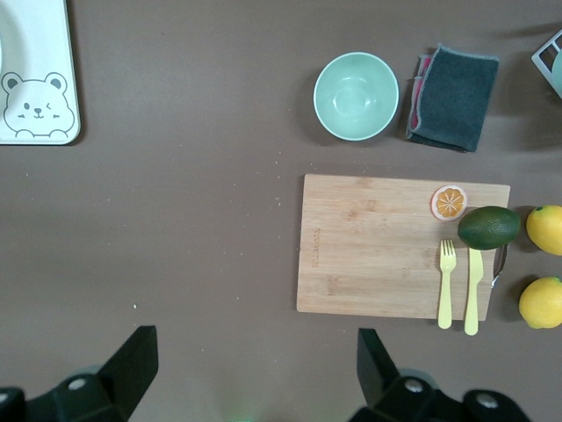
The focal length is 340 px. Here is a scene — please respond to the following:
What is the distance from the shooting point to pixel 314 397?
638 millimetres

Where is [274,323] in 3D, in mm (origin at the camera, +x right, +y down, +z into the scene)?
(-16, 200, 610)

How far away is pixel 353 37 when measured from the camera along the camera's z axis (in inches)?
20.18

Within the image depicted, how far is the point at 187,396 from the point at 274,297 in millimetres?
266

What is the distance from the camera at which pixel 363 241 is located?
0.56 metres

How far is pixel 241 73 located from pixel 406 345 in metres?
0.54

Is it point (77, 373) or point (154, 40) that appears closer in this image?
point (154, 40)

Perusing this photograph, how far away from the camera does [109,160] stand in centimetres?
56.0

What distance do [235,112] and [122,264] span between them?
32.9 centimetres

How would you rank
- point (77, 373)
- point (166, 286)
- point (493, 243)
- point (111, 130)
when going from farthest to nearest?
point (77, 373) > point (166, 286) > point (111, 130) > point (493, 243)

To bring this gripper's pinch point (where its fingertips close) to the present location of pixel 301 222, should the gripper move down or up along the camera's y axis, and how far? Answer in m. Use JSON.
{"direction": "up", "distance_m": 0.043}

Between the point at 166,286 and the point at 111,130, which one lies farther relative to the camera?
the point at 166,286

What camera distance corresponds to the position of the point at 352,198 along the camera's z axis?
1.791 feet

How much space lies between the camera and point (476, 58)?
0.50m

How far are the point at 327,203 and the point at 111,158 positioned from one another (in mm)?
364

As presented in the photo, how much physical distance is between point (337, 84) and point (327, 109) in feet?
0.13

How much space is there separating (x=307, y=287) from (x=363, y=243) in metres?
0.12

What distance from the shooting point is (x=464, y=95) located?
50.7 centimetres

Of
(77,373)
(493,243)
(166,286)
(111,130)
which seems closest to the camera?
(493,243)

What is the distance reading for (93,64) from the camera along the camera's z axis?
531 mm

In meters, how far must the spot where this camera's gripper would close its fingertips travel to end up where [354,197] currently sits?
0.41

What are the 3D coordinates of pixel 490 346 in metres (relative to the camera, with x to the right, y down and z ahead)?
(0.373, 0.242, 0.605)

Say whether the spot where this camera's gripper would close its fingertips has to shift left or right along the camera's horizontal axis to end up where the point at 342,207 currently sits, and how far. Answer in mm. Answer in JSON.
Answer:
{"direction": "right", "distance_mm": 107}

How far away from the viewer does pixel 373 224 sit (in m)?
0.55

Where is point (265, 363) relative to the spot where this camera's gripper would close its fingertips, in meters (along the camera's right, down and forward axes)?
(-0.022, 0.220, 0.463)

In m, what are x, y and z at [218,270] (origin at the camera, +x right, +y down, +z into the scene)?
(-0.113, 0.101, 0.593)
